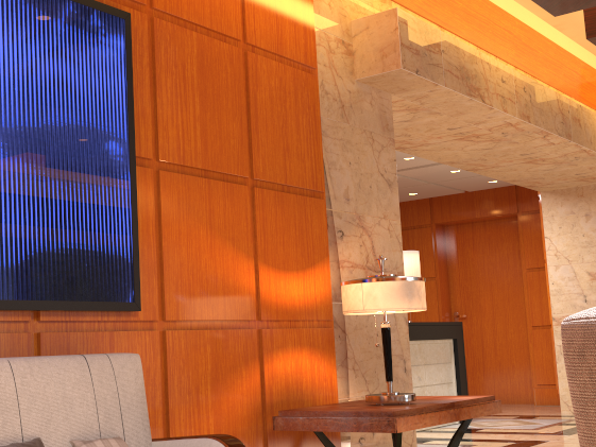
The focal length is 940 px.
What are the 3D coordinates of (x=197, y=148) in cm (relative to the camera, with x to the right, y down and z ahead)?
(-53, -40, 494)

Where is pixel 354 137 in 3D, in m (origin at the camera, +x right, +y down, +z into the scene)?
(0.38, -0.58, 6.44)

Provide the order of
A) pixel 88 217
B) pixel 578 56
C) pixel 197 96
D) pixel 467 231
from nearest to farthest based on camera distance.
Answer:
pixel 88 217 < pixel 197 96 < pixel 578 56 < pixel 467 231

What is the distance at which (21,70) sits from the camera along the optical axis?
392 centimetres

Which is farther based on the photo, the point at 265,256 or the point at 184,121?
the point at 265,256

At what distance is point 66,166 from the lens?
407 centimetres

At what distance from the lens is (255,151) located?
5377 mm

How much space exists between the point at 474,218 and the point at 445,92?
23.6ft

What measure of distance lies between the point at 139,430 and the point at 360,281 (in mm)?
1610

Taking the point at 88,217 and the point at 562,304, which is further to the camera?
the point at 562,304

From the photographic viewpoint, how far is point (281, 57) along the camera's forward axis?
18.9 feet

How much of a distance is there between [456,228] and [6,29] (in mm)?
11316

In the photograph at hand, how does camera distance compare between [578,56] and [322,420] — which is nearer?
[322,420]

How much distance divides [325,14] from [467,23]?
2380mm

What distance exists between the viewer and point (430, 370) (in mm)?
10515

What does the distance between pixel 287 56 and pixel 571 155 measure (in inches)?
195

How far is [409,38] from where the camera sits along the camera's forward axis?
651 cm

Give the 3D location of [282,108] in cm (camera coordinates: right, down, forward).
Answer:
(-10, -69, 566)

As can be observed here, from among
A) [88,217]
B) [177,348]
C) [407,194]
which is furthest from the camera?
[407,194]

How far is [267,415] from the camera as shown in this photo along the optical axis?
16.9 feet

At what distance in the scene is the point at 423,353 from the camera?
10.4 m

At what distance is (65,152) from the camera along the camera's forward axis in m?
4.07

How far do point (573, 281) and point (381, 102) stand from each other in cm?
591
